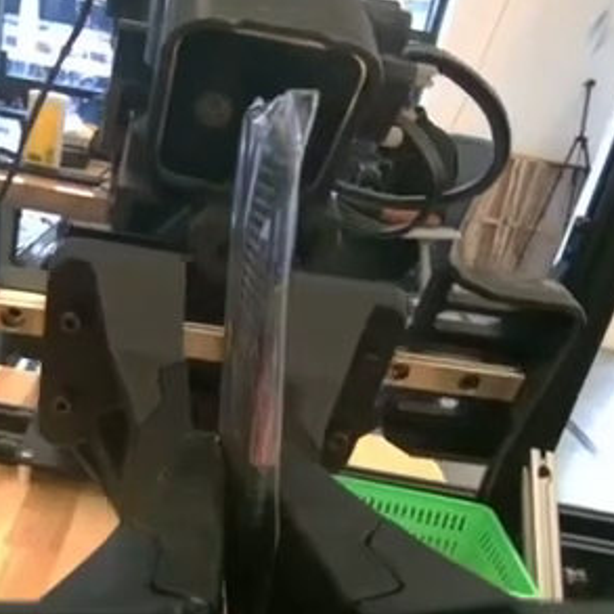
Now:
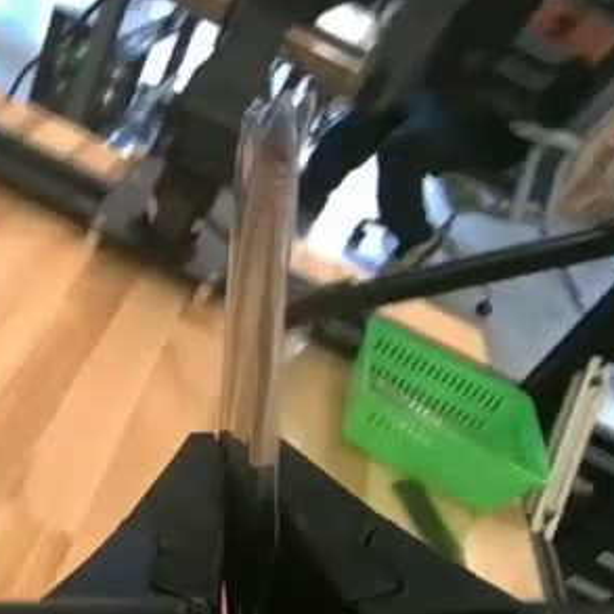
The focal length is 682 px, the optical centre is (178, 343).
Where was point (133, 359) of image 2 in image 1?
hidden
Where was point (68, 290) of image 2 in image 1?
[9, 535]
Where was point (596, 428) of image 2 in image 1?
[563, 512]
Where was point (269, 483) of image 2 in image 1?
on the gripper
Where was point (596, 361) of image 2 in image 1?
[536, 453]
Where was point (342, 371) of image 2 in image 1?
hidden
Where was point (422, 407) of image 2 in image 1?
hidden
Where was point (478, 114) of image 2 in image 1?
moved
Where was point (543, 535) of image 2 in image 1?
out of view
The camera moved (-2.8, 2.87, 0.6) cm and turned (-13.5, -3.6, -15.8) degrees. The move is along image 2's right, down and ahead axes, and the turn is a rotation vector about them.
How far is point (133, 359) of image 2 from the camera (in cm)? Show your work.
Match in image 1: hidden, so can't triangulate
Depth ≈ 49.9 cm
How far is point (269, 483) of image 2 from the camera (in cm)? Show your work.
Match in image 1: it moves with the camera, so can't triangulate
Depth ≈ 8.3 cm
